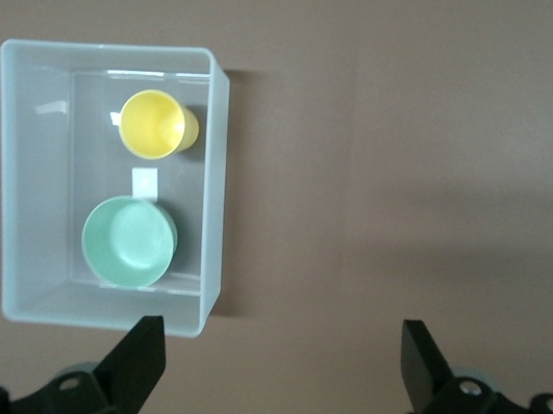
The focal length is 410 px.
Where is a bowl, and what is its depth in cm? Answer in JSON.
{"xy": [129, 240], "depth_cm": 55.7}
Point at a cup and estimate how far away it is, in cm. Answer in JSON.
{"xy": [156, 125], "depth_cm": 52.7}
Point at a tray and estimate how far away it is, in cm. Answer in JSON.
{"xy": [35, 143], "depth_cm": 49.8}
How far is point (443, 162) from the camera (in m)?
0.520
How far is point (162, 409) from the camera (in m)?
0.574
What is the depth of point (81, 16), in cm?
53.3
